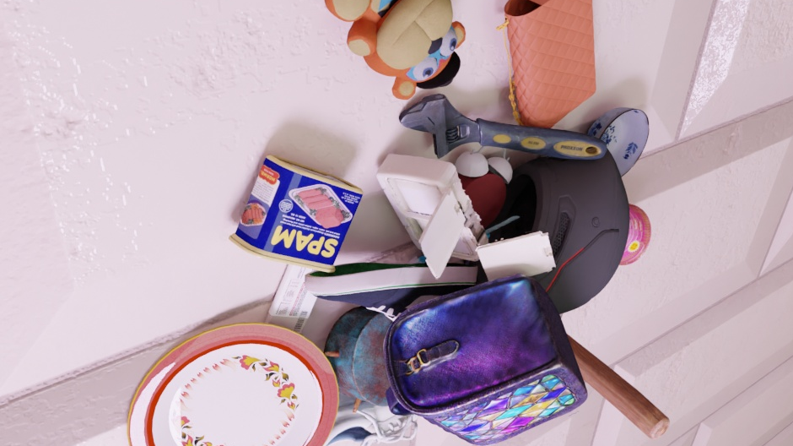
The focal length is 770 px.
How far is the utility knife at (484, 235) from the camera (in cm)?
96.5
